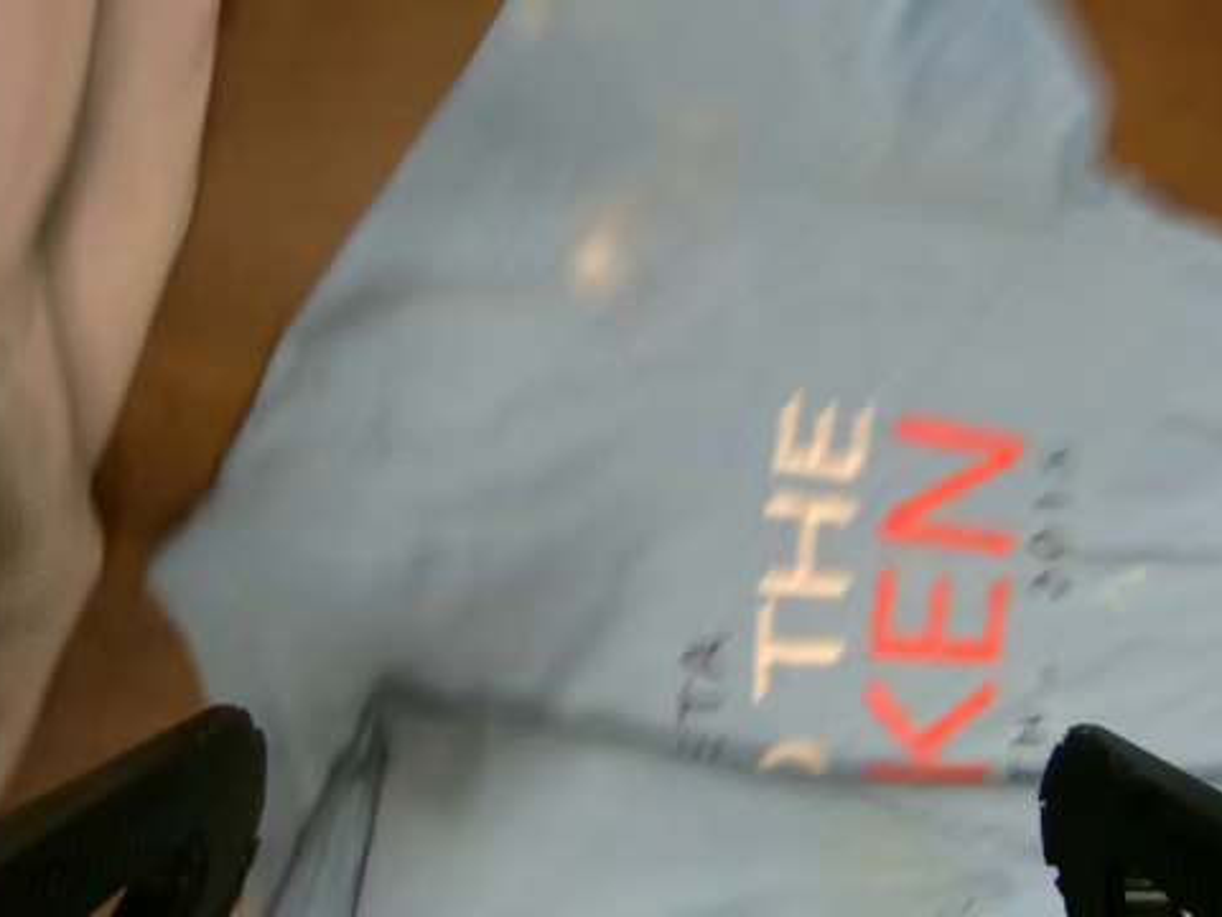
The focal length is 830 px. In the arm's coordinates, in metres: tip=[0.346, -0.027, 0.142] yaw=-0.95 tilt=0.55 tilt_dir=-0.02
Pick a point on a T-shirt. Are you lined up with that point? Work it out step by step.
T-shirt: at (805, 454)
Spot straight below the gripper: (472, 563)
Gap right in the image ≈ 0.109 m
Gap up in the image ≈ 0.032 m
Image right, in the arm's axes = (cos(yaw), sin(yaw)) = (cos(-0.95), sin(-0.95)) = (0.582, -0.813)
Image up, in the arm's axes = (-sin(yaw), cos(yaw)) = (0.813, 0.582)
Move = gap right × image right + gap up × image up = 0.109 × (0.582, -0.813) + 0.032 × (0.813, 0.582) = (0.089, -0.070) m
Target = tip + move = (0.346, -0.027) + (0.089, -0.070) = (0.435, -0.097) m
Distance to move = √(0.089² + (-0.070)²) = 0.113 m
Lined up (within 0.02 m)? 0.113 ≥ 0.02, so no
